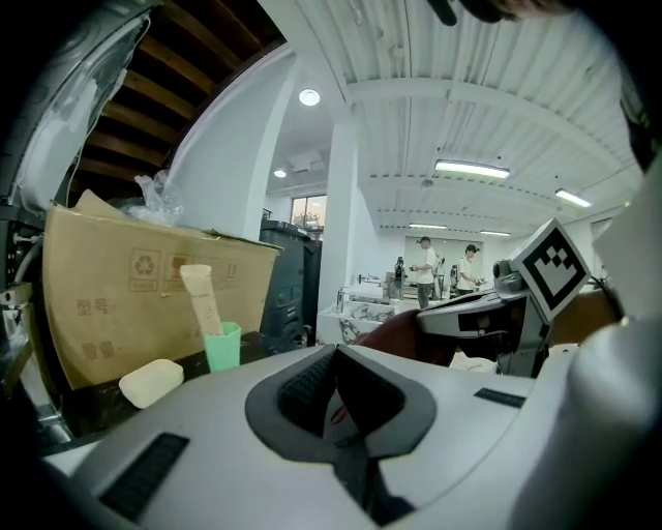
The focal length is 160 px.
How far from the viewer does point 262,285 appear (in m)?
0.45

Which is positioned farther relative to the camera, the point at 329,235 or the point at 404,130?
the point at 404,130

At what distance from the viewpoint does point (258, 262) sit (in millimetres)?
408

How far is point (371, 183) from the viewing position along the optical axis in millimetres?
2885

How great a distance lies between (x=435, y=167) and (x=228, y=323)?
2.68 metres

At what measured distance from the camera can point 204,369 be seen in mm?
222

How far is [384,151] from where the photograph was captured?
206.5 centimetres

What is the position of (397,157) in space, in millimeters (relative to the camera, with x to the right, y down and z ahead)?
(1050, -1799, 2145)

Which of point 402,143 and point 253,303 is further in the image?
point 402,143

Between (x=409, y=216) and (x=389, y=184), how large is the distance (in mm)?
2063

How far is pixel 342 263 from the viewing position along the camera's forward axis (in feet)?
4.42

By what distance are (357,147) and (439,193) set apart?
2668 millimetres

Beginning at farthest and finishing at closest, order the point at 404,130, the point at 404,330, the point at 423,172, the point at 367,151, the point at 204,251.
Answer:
the point at 423,172 → the point at 367,151 → the point at 404,130 → the point at 204,251 → the point at 404,330

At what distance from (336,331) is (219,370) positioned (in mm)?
647

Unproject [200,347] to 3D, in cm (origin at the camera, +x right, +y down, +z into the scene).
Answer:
(-29.9, 17.9, 26.6)

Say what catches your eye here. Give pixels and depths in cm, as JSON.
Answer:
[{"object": "towel", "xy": [398, 334], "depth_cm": 18.2}]

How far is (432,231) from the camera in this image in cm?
472.6

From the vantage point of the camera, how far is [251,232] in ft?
2.10
